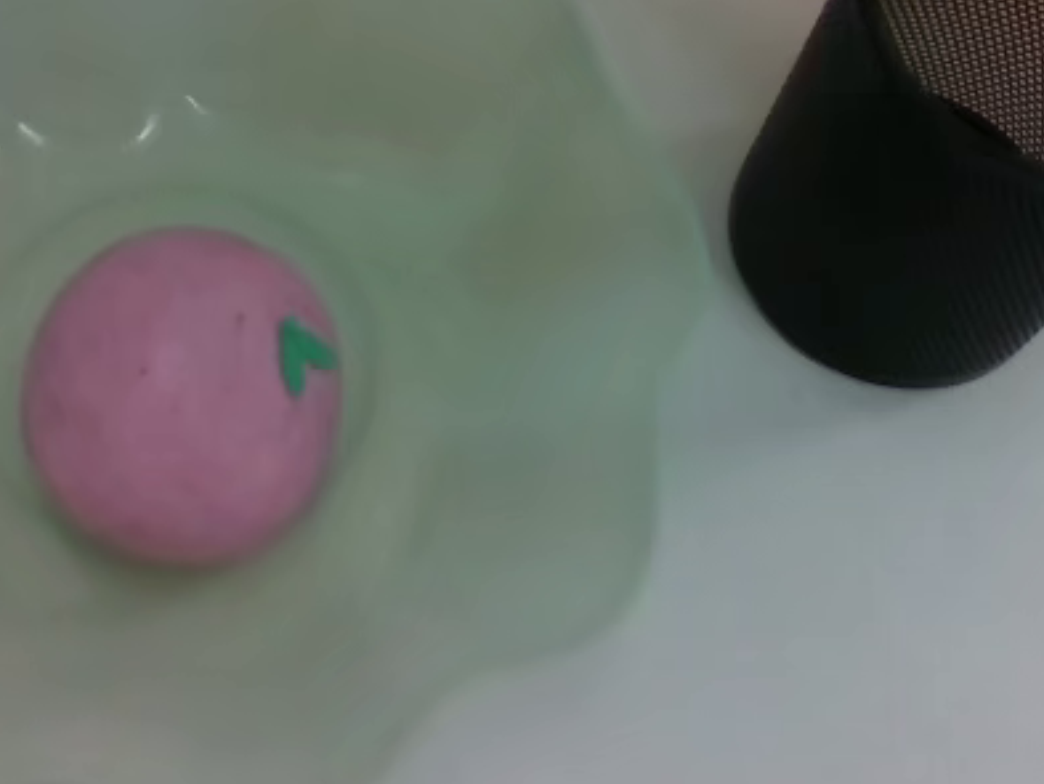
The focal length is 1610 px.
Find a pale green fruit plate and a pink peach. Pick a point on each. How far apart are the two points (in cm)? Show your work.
Pale green fruit plate: at (508, 136), depth ≈ 37.0 cm
Pink peach: at (181, 392), depth ≈ 30.5 cm
Offset in the image plane ≈ 8.3 cm
Depth offset = 37.0 − 30.5 = 6.5 cm
Straight-line distance = √(offset in the image plane² + depth offset²) = √(8.3² + 6.5²) = 10.5 cm
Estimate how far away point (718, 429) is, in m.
0.37
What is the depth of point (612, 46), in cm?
41.7
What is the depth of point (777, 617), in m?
0.35
